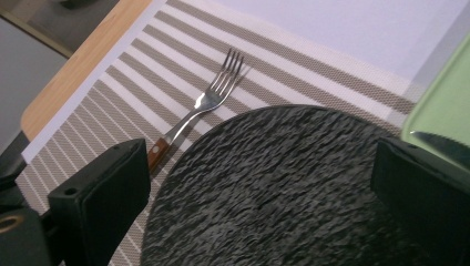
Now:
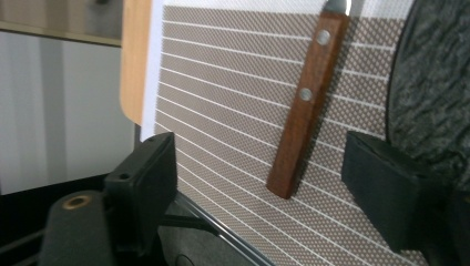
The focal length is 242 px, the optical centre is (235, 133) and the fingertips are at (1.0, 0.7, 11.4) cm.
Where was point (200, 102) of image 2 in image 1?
[85, 148]
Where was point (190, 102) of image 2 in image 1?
[78, 145]
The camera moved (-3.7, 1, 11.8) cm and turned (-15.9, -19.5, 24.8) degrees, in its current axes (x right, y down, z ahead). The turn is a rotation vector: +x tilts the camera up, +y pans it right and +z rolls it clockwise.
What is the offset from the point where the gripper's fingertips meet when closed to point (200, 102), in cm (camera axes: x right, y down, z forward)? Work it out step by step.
Match in image 1: (85, 148)
Lens distortion: small
With the camera's turn undone = (85, 148) rotated by (15.9, 19.5, -24.8) degrees = (185, 122)
Shift in y = 122 − 102 = 20 px
Pixels from centre = 122 − 133 = -11 px
Depth = (focal length × move down − pixels from centre × move ahead) / shift = (242 × 1 − (-11) × 11.8) / 20 = (242 − (-129.8)) / 20 = 371.8 / 20 = 18.6 cm
Right of the camera = (x − centre x) × depth / focal length = (200 − 235) × 18.6 / 242 = -2.7 cm
Down from the camera = (y − centre y) × depth / focal length = (102 − 133) × 18.6 / 242 = -2.4 cm
Offset = (right, down, depth) − fingertips = (-2.7, -2.4, 18.6) − (1.0, 0.7, 11.4) = (-3.7, -3.1, 7.2) cm
Would the fingertips close on that exact spot? no
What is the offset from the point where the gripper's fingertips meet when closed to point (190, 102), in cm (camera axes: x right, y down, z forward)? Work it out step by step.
Match in image 1: (78, 145)
Lens distortion: small
With the camera's turn undone = (78, 145) rotated by (15.9, 19.5, -24.8) degrees = (179, 122)
Shift in y = 122 − 102 = 20 px
Pixels from centre = 122 − 133 = -11 px
Depth = (focal length × move down − pixels from centre × move ahead) / shift = (242 × 1 − (-11) × 11.8) / 20 = (242 − (-129.8)) / 20 = 371.8 / 20 = 18.6 cm
Right of the camera = (x − centre x) × depth / focal length = (190 − 235) × 18.6 / 242 = -3.5 cm
Down from the camera = (y − centre y) × depth / focal length = (102 − 133) × 18.6 / 242 = -2.4 cm
Offset = (right, down, depth) − fingertips = (-3.5, -2.4, 18.6) − (1.0, 0.7, 11.4) = (-4.5, -3.1, 7.2) cm
Would the fingertips close on that exact spot? no
